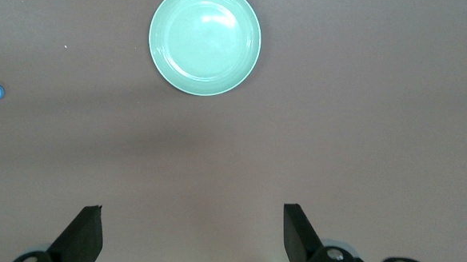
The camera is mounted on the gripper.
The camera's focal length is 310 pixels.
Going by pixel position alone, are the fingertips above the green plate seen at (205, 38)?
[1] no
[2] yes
[1] no

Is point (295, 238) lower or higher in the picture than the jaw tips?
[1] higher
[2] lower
[2] lower

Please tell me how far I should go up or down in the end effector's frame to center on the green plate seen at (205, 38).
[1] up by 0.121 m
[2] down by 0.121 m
[1] up by 0.121 m

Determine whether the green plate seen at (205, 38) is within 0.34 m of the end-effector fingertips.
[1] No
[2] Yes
[1] No

